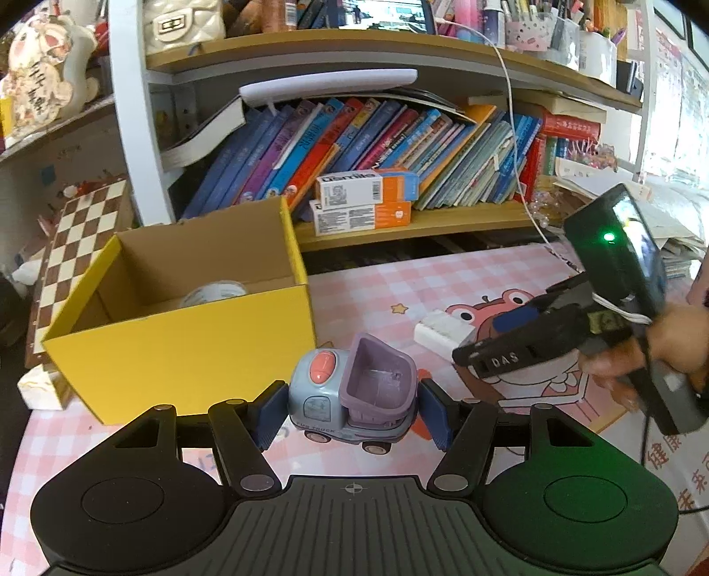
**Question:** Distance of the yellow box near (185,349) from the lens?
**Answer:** approx. 22.5 cm

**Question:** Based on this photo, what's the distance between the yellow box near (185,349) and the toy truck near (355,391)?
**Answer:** approx. 16.2 cm

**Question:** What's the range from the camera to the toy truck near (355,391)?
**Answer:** approx. 12.7 cm

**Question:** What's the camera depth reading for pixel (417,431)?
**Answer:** approx. 25.9 cm

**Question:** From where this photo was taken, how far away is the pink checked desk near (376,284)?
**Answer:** approx. 43.8 cm

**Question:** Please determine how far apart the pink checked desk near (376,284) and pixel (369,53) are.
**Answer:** approx. 36.5 cm

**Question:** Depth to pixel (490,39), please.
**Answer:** approx. 34.0 cm

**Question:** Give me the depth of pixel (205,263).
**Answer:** approx. 40.6 cm

